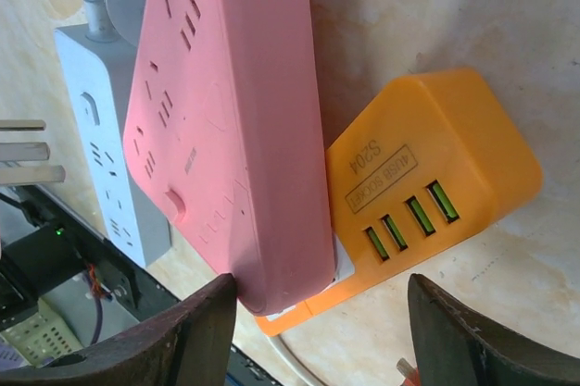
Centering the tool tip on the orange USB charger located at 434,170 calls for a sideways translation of 0.031 meters right.
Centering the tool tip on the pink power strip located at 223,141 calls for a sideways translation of 0.030 meters left.
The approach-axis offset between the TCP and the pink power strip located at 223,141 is 0.020 meters.
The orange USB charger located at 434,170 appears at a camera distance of 0.109 meters.
